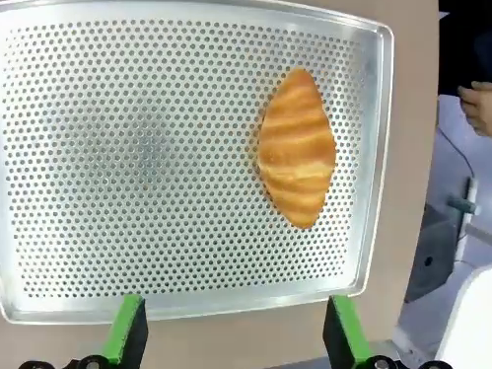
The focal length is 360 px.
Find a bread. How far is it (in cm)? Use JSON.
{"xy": [296, 151], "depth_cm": 29.3}
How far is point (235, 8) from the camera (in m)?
0.29
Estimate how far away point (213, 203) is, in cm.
33.5
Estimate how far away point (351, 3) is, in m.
0.31
